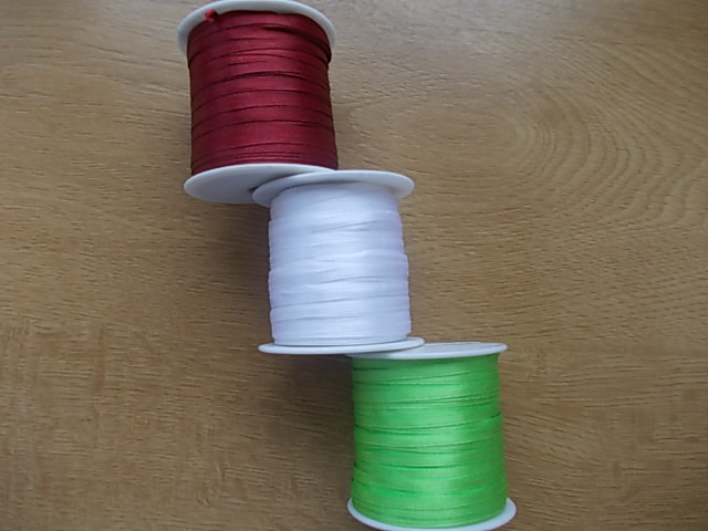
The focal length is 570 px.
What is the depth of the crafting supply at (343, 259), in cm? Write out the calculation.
Edge pixels: (336, 171), (336, 347)
Actual size ≈ 5.8 cm
Apparent size = 347 − 171 = 176 px
Depth = focal length × actual size / apparent size = 570 × 5.8 / 176 = 18.8 cm
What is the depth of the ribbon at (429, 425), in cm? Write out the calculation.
Edge pixels: (428, 345), (428, 530)
Actual size ≈ 6.1 cm
Apparent size = 530 − 345 = 185 px
Depth = focal length × actual size / apparent size = 570 × 6.1 / 185 = 18.8 cm
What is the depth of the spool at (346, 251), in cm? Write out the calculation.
Edge pixels: (336, 171), (336, 353)
Actual size ≈ 6.0 cm
Apparent size = 353 − 171 = 182 px
Depth = focal length × actual size / apparent size = 570 × 6.0 / 182 = 18.8 cm
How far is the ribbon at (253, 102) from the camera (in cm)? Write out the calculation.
Edge pixels: (261, 11), (261, 163)
Actual size ≈ 5.1 cm
Apparent size = 163 − 11 = 152 px
Depth = focal length × actual size / apparent size = 570 × 5.1 / 152 = 19.1 cm
